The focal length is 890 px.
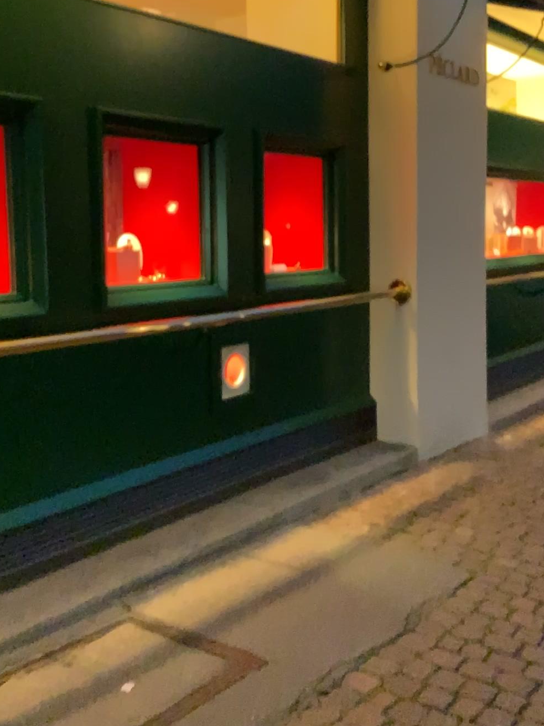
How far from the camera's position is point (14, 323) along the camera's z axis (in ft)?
10.5

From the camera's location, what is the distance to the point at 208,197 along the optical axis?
13.5 feet

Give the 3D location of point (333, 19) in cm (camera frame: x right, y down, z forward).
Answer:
(33, -186, 468)

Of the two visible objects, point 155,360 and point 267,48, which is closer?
point 155,360

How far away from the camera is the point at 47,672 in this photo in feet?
8.89

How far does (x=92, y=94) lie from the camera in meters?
3.38

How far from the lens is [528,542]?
382cm

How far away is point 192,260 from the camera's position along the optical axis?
4.09 m

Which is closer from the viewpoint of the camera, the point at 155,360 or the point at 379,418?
the point at 155,360

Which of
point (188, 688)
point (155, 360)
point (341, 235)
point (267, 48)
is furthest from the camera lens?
point (341, 235)

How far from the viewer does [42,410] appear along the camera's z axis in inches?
131

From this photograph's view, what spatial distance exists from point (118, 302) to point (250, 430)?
113 centimetres

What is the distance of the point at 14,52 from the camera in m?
3.06

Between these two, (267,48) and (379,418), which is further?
(379,418)

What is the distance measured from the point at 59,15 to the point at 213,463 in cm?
204

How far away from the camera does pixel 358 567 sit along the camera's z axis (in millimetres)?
3492

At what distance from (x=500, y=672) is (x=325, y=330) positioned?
2.39m

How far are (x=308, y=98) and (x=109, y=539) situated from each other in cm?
246

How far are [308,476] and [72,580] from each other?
159 cm

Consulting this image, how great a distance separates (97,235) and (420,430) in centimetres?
228

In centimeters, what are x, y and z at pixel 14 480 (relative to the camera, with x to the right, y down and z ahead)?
(-92, 42, 326)

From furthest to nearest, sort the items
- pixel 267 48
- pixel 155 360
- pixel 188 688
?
pixel 267 48 → pixel 155 360 → pixel 188 688

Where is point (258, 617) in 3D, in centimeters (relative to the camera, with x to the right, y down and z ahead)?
(-4, 85, 305)
